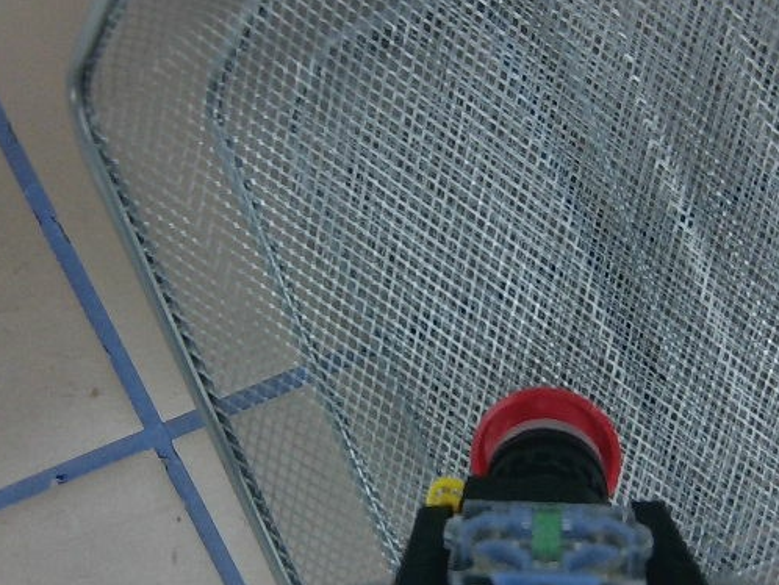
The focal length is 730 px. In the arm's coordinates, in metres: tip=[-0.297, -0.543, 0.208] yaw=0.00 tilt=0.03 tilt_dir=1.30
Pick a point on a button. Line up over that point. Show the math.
Button: at (543, 457)
Spot straight below the gripper: (538, 546)
Gap right in the image ≈ 0.002 m
Gap up in the image ≈ 0.016 m
Image right, in the arm's axes = (cos(yaw), sin(yaw)) = (cos(0.00), sin(0.00)) = (1.000, 0.000)
Image up, in the arm's axes = (-sin(yaw), cos(yaw)) = (0.000, 1.000)
Move = gap right × image right + gap up × image up = 0.002 × (1.000, 0.000) + 0.016 × (0.000, 1.000) = (0.002, 0.016) m
Target = tip + move = (-0.297, -0.543) + (0.002, 0.016) = (-0.295, -0.527) m
Length of the move = √(0.002² + 0.016²) = 0.016 m
Lined up before the move (within 0.02 m)? 0.016 < 0.02, so yes
